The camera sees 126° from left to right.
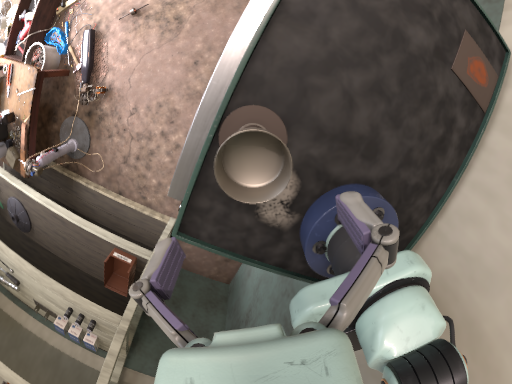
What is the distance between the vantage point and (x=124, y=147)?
4.181 ft

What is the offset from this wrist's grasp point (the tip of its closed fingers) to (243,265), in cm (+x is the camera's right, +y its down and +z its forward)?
(-9.0, 50.9, 149.5)

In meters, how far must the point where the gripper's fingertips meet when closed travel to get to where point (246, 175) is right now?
0.125

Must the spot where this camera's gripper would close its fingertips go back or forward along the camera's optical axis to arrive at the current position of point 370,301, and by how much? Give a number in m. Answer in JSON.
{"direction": "forward", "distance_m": 0.083}

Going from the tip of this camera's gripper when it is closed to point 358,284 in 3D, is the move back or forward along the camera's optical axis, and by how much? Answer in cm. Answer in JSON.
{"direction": "back", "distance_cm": 6.1}

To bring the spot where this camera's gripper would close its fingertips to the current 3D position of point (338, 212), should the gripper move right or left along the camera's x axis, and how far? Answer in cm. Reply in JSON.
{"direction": "right", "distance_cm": 4.4}

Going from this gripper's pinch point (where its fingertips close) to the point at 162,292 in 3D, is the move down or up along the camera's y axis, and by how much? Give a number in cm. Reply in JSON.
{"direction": "down", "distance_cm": 2.9}

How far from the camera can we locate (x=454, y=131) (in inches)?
12.30

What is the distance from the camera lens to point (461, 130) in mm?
311

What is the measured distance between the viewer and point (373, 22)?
245 mm

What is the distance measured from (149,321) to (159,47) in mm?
1603

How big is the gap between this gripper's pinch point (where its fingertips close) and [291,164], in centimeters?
9.9

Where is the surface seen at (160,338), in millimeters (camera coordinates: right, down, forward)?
(-570, 874, 1122)

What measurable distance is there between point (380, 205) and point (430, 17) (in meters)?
0.334

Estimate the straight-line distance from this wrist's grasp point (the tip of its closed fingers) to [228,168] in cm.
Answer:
12.7

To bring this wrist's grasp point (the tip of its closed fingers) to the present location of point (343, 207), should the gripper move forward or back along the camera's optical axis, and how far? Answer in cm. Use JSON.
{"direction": "back", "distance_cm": 1.9}

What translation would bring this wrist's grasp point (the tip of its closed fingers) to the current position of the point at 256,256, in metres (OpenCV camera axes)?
(0.001, 0.098, 0.287)

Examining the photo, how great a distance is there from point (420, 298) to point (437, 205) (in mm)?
295

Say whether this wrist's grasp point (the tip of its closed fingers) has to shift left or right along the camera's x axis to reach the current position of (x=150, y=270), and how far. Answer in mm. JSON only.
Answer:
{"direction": "left", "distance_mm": 52}

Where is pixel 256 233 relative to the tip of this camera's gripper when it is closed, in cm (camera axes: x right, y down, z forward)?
(0.1, 5.1, 26.5)
